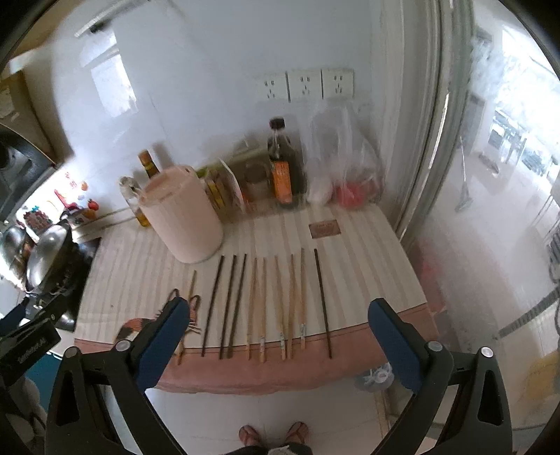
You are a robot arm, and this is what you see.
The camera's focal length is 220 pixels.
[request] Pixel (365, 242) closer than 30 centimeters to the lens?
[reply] no
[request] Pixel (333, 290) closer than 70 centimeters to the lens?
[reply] yes
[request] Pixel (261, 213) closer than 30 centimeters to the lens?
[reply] no
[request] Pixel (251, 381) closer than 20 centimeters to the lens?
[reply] no
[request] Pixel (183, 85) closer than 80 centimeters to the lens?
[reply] yes
